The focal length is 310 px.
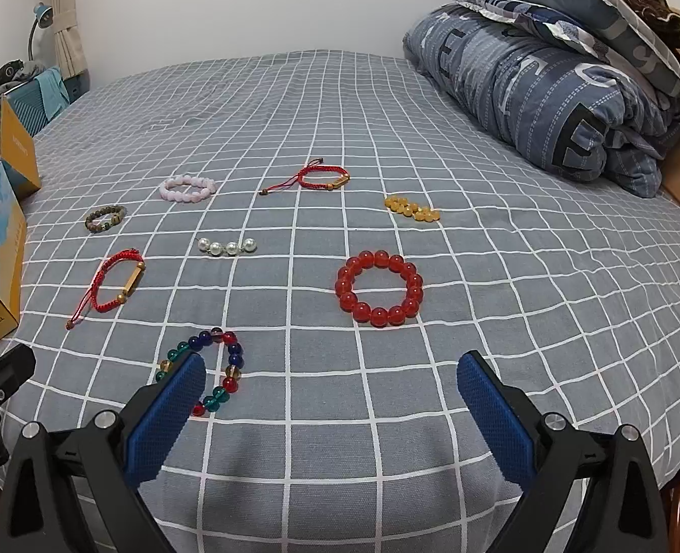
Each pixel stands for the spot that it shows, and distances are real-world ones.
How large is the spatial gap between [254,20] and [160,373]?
1.250 meters

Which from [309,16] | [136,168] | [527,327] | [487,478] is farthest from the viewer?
[309,16]

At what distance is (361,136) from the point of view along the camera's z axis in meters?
0.509

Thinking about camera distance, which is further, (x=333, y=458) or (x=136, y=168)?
(x=136, y=168)

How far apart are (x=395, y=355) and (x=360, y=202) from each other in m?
0.186

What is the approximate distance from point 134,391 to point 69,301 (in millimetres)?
137

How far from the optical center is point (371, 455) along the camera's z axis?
156 millimetres

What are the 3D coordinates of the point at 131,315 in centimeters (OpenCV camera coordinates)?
(-17.1, 3.3, 21.4)

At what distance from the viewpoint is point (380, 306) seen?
0.240 m

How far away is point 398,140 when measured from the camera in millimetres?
499

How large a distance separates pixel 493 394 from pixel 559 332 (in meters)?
0.192

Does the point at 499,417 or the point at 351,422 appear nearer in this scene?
the point at 499,417

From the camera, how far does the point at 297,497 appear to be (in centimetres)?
13.6

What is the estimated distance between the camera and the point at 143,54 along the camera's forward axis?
866mm

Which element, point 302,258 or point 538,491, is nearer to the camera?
point 538,491

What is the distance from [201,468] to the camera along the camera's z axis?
143 millimetres

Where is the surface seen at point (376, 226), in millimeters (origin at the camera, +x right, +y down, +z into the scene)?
(37, -49, 307)

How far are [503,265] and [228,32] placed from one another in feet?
4.117

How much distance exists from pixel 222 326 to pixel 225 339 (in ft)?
0.046

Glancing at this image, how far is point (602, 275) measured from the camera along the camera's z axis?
25.7 centimetres

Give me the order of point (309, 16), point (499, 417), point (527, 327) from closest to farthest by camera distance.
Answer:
1. point (499, 417)
2. point (527, 327)
3. point (309, 16)

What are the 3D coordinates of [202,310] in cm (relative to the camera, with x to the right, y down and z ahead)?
(-10.7, 2.7, 22.6)

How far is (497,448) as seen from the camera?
74 millimetres
